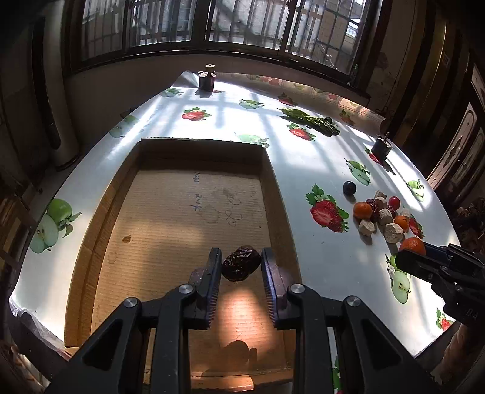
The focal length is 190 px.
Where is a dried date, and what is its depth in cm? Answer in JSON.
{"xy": [242, 262], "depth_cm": 11.7}
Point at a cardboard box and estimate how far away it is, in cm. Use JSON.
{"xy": [272, 182], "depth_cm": 23.7}
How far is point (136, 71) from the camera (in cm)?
96.6
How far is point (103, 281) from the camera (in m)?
0.144
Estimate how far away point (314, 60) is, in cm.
101.1
